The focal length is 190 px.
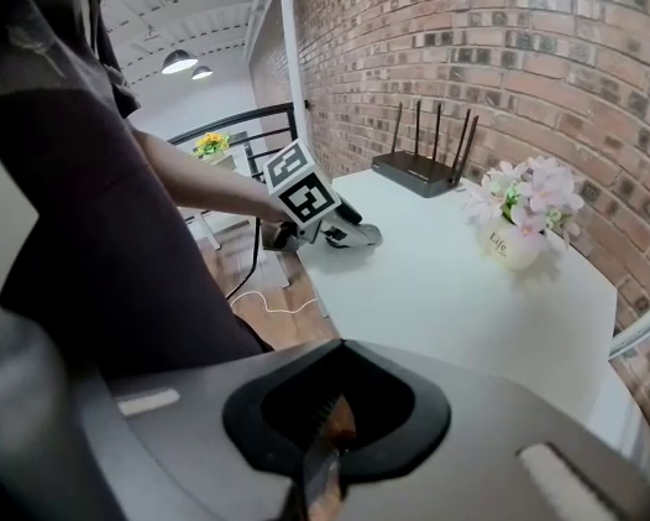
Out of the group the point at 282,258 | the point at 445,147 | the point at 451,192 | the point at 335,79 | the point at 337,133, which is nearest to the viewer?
the point at 451,192

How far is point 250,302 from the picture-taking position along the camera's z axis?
1.197 meters

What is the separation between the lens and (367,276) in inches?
11.77

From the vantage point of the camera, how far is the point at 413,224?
36.8 cm

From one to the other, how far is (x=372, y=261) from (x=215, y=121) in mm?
1750

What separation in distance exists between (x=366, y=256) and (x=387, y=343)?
0.510ft

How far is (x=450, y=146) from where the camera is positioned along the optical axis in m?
0.490

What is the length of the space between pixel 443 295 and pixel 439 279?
0.102ft

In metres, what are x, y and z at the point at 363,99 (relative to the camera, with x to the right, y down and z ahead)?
(0.184, -0.835, 0.762)

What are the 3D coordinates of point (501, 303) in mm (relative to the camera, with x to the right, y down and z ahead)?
(273, 74, 217)

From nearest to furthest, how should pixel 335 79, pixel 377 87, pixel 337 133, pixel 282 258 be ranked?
pixel 377 87 → pixel 335 79 → pixel 337 133 → pixel 282 258

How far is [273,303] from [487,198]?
3.832ft

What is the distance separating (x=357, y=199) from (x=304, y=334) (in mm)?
811

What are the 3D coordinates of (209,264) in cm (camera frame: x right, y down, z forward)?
(-100.0, 4.1, 150.9)

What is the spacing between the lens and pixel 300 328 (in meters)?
1.032

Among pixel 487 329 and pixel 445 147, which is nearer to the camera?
pixel 487 329

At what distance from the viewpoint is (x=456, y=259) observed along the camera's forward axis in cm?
29.0

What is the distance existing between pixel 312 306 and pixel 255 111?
63.34 inches

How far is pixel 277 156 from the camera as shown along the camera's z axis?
21.6cm

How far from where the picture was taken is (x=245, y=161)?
2.790 ft

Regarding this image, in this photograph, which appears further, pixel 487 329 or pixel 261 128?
pixel 261 128

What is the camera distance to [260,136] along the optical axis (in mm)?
1503

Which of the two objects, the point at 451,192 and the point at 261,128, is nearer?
the point at 451,192
